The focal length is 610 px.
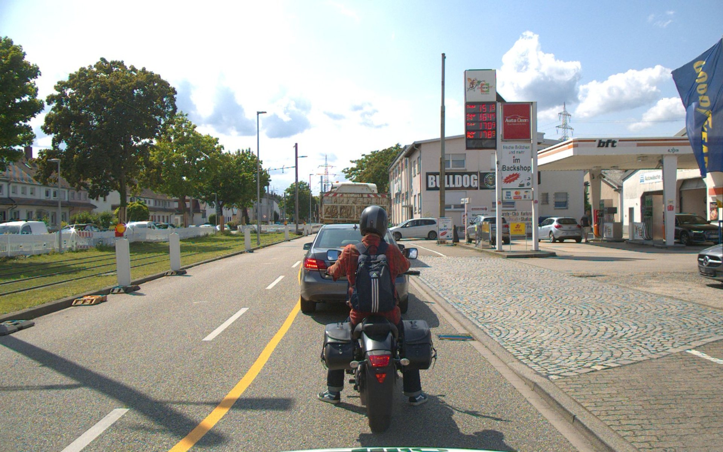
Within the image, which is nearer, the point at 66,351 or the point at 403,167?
the point at 66,351

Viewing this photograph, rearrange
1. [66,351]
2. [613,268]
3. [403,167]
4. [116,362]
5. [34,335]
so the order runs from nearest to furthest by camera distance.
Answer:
[116,362] → [66,351] → [34,335] → [613,268] → [403,167]

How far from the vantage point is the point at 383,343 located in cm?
456

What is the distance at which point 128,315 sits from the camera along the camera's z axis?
1038 cm

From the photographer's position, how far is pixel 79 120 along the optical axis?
39.6 m

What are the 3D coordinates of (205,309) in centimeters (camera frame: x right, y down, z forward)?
(-290, 148, 1085)

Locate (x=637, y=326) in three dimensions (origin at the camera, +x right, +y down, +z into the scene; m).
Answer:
(3.68, 1.35, 8.28)

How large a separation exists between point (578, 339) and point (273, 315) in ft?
15.9

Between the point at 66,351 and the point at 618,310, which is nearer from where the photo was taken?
the point at 66,351

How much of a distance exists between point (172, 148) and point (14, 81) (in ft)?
104

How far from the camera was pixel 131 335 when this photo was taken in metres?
8.49

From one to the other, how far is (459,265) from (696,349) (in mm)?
13074

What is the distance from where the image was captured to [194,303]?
11.8 m

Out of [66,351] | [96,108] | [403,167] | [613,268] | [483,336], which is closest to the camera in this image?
[66,351]

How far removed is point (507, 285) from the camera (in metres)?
13.7

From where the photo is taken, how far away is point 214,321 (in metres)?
9.36

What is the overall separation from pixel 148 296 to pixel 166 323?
4.13 metres

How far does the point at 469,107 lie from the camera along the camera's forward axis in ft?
84.1

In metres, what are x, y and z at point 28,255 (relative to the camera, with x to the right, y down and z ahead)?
(-15.63, 1.45, 28.06)

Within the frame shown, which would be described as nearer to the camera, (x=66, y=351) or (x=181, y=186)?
(x=66, y=351)

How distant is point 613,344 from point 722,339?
48.5 inches

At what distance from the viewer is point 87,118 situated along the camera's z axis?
38454 mm

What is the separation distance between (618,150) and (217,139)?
42.1m
